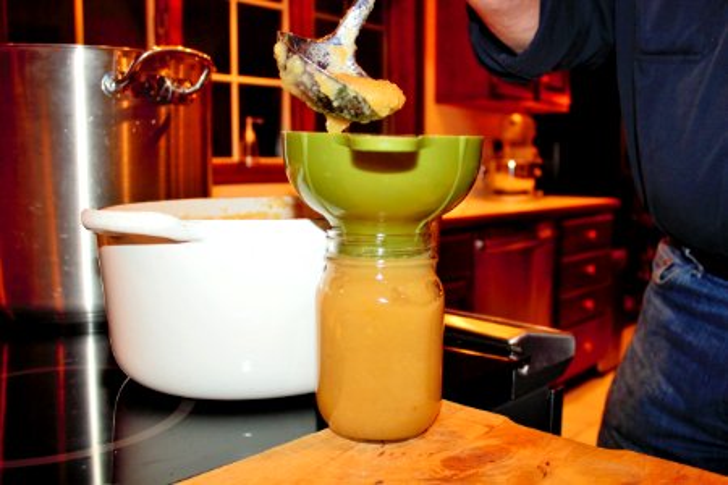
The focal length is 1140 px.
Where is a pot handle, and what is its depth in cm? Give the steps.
Location: (139, 225)
Opposite edges: (81, 217), (201, 233)
Span in the image = √((201 − 81)² + (233 − 217)²) = 121 px
True span ≈ 9.3 cm
Depth = focal length × true span ÷ span in the image = 1140 × 9.3 ÷ 121 = 87.6 cm
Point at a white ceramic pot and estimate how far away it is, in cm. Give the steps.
Location: (211, 295)
Opposite edges: (81, 217), (314, 337)
Span in the image = √((314 − 81)² + (337 − 217)²) = 262 px
True span ≈ 21.0 cm
Depth = focal length × true span ÷ span in the image = 1140 × 21.0 ÷ 262 = 91.4 cm
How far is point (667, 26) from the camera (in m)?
1.27
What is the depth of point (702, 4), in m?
1.25
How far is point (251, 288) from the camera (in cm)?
91.0
